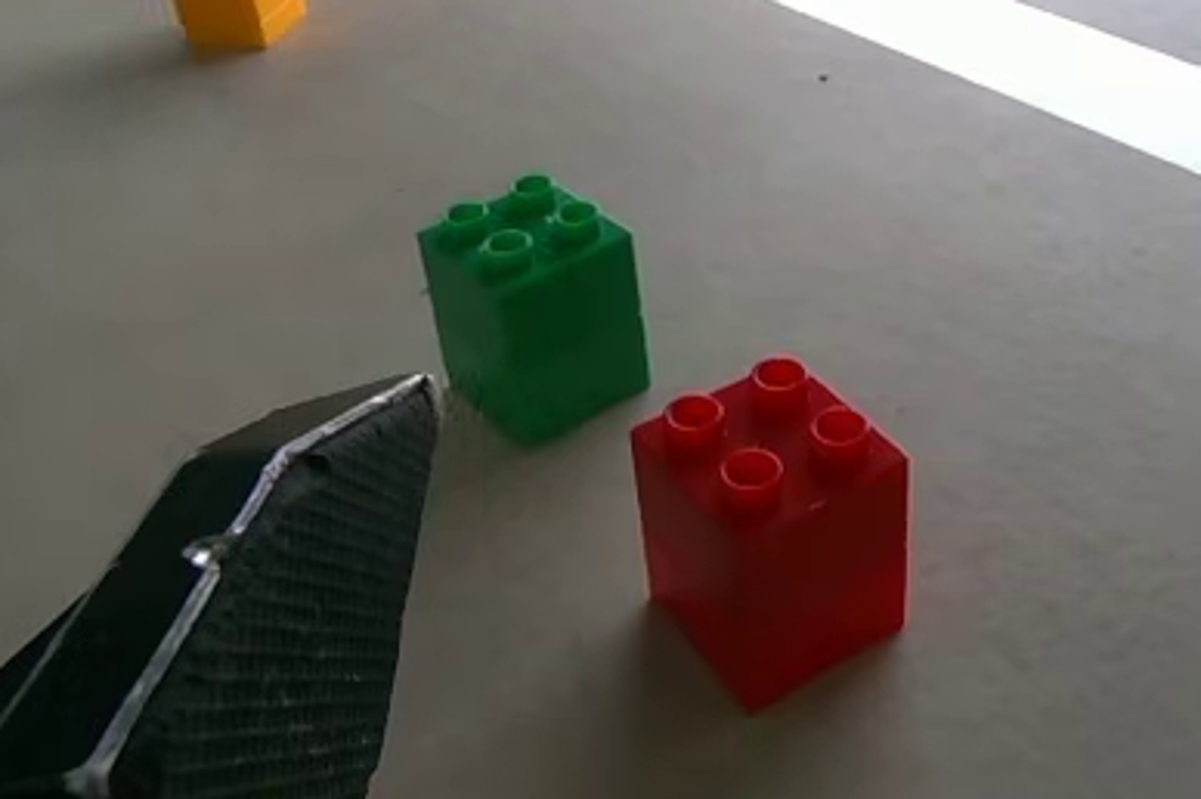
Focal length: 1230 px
Which way, left or right, should the red cube at pixel (x=769, y=487) be dragged across the image to reach the green cube at pixel (x=537, y=295)?
Answer:
left
If the robot picked up the green cube at pixel (x=537, y=295), which way would it have to carry it in the image to reach the red cube at pixel (x=769, y=487), down or up?
Answer:
down
Is the green cube at pixel (x=537, y=295) broader than 4 inches? Answer yes or no.
Answer:
no
